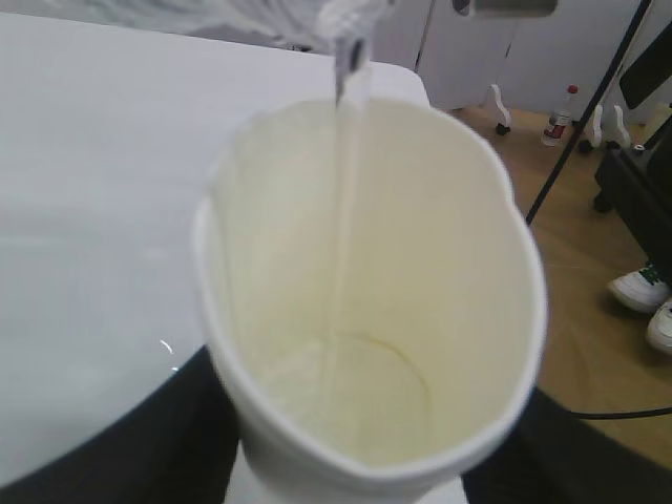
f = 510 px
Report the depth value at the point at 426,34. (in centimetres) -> 167.0 centimetres.
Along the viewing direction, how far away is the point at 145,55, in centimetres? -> 44.5 centimetres.
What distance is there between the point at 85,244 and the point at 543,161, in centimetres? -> 180.6 centimetres.
